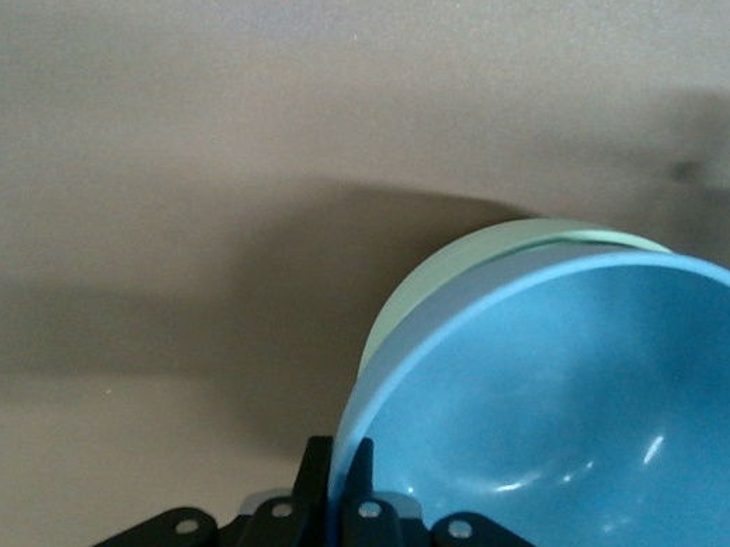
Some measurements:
the blue bowl @ (594, 418) distance to camera	186 millimeters
dist the point at (722, 296) to the blue bowl @ (594, 418)	64 millimeters
depth to the point at (143, 484)	244 millimeters
which nearer the point at (722, 296) or the point at (281, 178)	The point at (722, 296)
the point at (423, 39) or the point at (233, 285) nearer camera	The point at (423, 39)
